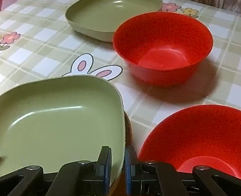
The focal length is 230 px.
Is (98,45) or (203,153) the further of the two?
(98,45)

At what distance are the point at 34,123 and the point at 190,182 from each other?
0.567ft

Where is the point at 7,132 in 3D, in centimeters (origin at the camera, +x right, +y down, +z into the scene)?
(-11.1, 3.4, 21.3)

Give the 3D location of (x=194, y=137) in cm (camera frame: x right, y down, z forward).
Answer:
(7.1, 3.8, 21.7)

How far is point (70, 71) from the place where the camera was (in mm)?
338

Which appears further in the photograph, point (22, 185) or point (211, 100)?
point (211, 100)

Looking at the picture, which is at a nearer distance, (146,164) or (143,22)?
(146,164)

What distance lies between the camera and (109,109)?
0.664 ft

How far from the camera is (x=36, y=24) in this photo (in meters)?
0.447

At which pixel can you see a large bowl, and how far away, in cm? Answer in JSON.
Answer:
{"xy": [161, 52], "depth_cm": 32.4}

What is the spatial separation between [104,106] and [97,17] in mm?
262

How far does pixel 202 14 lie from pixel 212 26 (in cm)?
4.6

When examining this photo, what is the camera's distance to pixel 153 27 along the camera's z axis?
316mm

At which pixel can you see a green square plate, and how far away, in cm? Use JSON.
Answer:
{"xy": [53, 121], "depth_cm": 21.5}

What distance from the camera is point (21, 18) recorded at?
47.9cm

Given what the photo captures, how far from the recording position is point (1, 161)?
193 mm

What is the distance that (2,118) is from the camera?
0.215 metres

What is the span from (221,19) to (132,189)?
381 millimetres

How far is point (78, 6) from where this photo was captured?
0.411 metres
